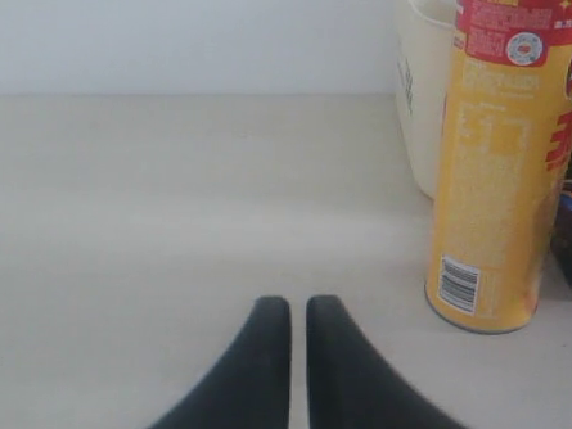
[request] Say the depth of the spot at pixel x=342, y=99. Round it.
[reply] 66 cm
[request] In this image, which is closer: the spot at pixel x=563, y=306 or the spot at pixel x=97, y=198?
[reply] the spot at pixel x=563, y=306
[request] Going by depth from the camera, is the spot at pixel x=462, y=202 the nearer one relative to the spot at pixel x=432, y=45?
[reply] yep
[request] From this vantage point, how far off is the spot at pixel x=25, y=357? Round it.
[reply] 37 cm
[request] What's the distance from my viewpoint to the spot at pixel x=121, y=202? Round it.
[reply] 50 cm
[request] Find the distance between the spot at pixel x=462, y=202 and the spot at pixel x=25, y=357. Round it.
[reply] 26 cm
